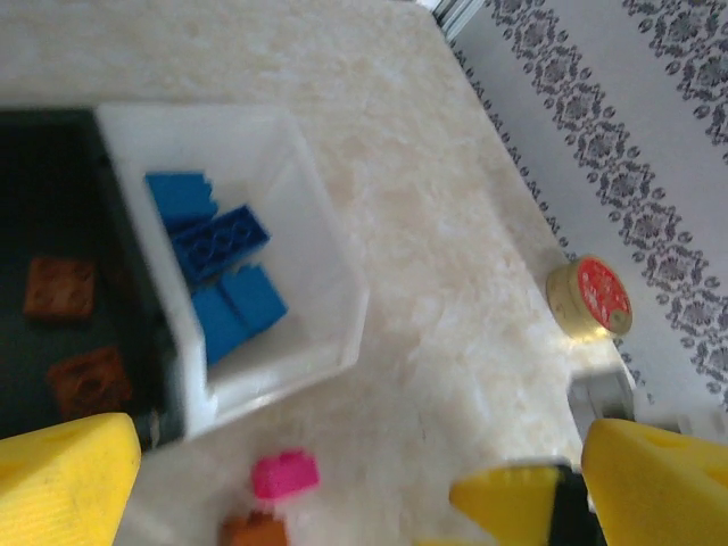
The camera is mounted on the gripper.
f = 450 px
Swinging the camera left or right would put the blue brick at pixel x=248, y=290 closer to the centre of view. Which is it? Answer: Left
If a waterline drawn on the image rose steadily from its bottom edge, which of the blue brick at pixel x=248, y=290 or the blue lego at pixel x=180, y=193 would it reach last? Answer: The blue lego
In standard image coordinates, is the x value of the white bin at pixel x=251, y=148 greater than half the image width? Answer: No
